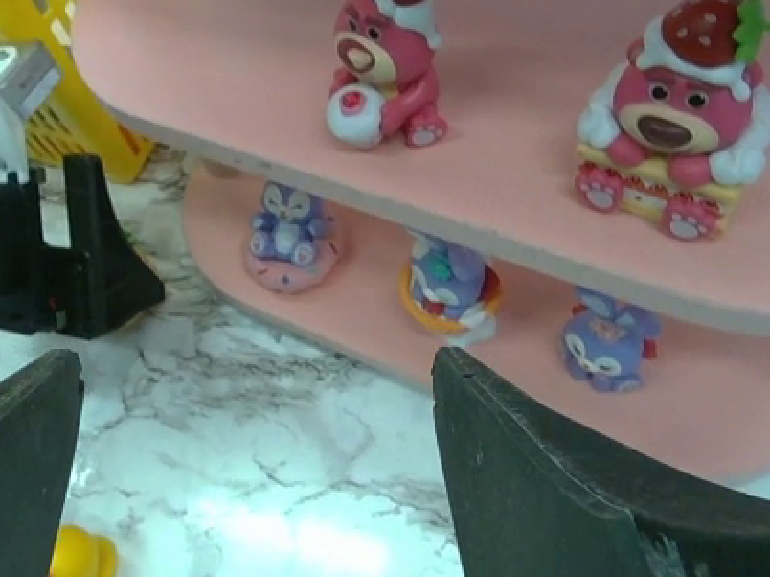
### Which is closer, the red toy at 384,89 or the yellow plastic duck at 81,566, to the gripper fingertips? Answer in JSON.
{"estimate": "red toy"}

